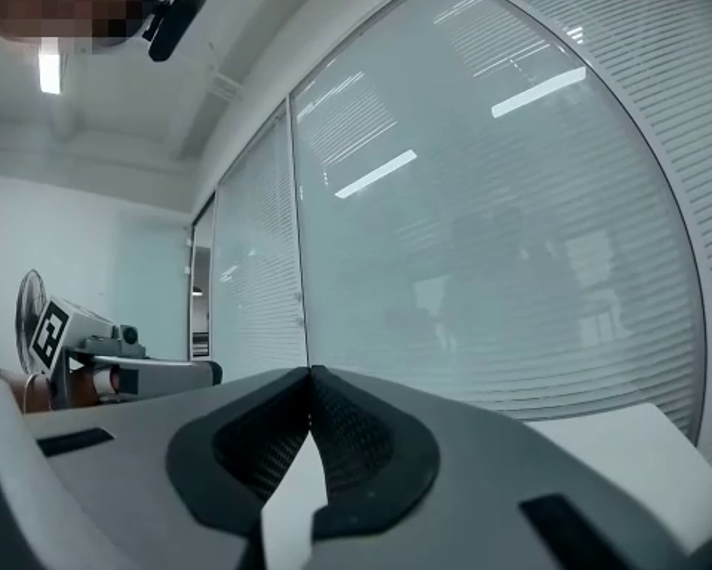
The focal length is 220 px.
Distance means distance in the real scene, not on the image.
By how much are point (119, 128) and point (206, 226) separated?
1.84 metres

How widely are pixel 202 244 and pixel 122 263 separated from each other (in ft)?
2.87

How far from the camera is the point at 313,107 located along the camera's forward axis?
87.2cm

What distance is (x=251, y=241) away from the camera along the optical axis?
112.8 cm

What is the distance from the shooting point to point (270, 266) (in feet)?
3.24

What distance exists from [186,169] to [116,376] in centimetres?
322.9

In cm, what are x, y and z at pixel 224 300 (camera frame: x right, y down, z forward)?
(-83.9, 12.0, 130.0)

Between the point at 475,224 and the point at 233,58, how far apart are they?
8.341ft

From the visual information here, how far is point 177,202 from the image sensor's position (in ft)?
6.60

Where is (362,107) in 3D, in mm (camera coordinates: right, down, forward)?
(51, -658, 699)

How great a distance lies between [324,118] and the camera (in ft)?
2.70

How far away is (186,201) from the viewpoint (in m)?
2.10

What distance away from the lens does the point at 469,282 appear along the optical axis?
0.52 m

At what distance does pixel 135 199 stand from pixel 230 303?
1972 mm

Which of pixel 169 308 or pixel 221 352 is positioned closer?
pixel 221 352

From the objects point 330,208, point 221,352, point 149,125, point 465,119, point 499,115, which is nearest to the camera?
point 499,115

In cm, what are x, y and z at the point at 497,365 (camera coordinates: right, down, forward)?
(31.5, 18.1, 46.9)

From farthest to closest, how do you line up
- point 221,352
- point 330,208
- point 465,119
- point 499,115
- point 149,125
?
point 149,125 → point 221,352 → point 330,208 → point 465,119 → point 499,115

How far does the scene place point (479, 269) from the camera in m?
0.50

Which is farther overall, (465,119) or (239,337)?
(239,337)

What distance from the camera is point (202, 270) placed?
2.13m

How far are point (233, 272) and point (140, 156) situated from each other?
7.798ft
